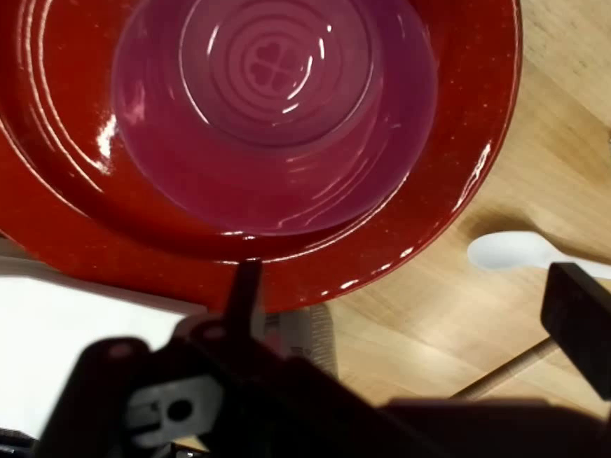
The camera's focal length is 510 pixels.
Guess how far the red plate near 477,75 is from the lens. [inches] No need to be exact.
The depth is 8 inches.
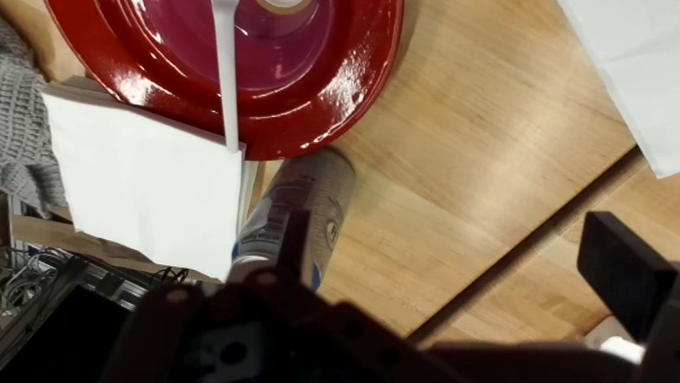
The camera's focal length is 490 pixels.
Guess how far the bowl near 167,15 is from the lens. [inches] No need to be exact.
The depth is 14 inches.
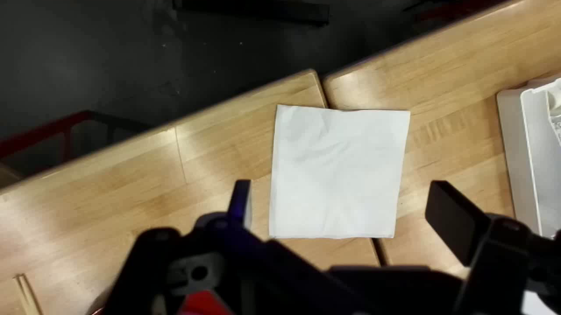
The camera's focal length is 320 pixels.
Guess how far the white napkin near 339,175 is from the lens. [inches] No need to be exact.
The depth is 16 inches.
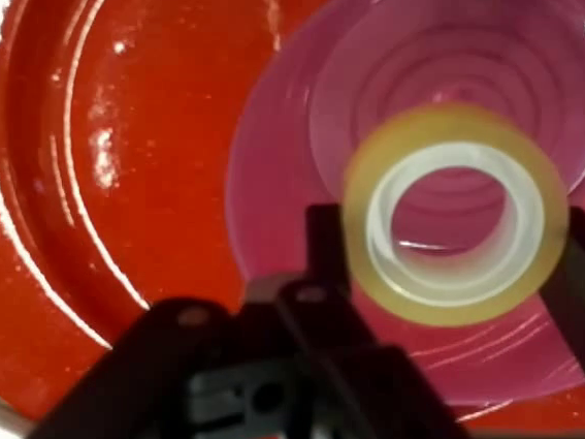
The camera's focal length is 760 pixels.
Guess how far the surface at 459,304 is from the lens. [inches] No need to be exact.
The depth is 6 inches.
